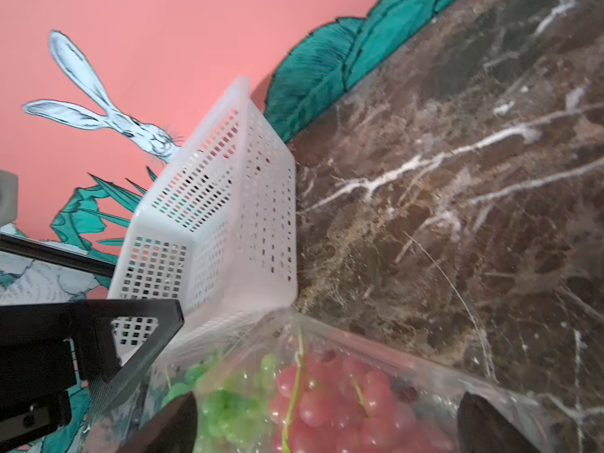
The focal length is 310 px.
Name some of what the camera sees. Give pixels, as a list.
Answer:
- white perforated basket (220, 215)

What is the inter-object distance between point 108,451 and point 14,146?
475 millimetres

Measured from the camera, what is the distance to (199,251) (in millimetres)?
548

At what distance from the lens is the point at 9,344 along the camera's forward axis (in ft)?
0.541

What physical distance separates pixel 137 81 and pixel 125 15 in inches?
3.18

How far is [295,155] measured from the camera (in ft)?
1.385

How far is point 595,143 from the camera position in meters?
0.169

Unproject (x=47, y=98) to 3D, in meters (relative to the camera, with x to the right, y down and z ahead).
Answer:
(-0.360, -0.169, 0.473)

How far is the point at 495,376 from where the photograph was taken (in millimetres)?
169

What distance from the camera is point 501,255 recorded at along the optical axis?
188 mm

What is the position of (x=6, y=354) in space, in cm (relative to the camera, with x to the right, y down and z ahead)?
(-14.7, 5.9, 16.5)

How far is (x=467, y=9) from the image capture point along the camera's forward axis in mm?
276

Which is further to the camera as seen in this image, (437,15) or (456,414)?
(437,15)

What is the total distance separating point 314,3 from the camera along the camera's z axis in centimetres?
34.6

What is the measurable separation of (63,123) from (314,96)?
389 millimetres

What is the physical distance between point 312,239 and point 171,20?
287 mm

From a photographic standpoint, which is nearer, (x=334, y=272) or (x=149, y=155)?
(x=334, y=272)

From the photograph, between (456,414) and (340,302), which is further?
(340,302)
